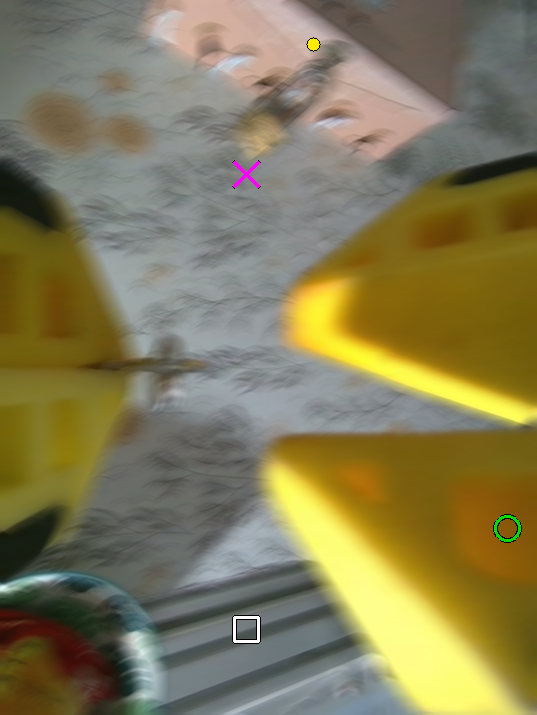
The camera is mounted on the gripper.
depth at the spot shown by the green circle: 4.2 centimeters
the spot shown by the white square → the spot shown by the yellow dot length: 41.8 centimeters
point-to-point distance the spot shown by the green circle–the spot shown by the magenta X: 35.2 centimeters
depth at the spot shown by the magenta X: 35.1 centimeters
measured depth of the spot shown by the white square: 30.8 centimeters
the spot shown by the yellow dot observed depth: 30.6 centimeters
